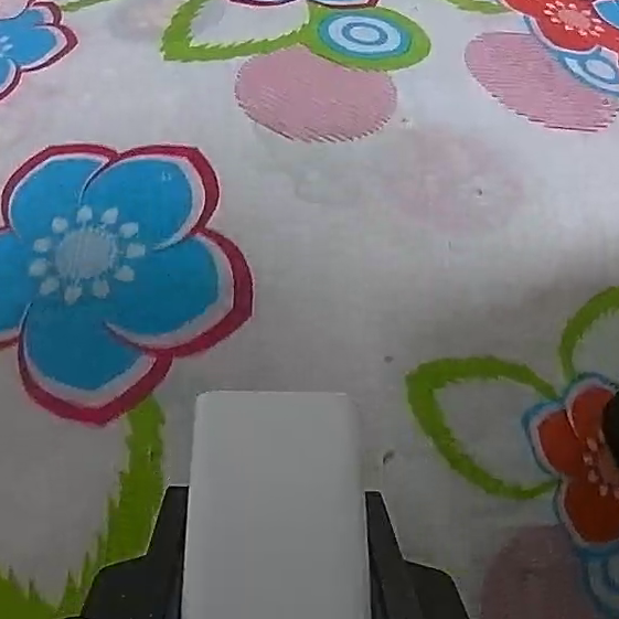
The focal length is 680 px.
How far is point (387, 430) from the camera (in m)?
0.147
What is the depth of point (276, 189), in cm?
18.9
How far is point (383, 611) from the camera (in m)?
0.086
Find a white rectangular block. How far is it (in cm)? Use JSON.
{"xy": [273, 615], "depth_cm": 8.5}
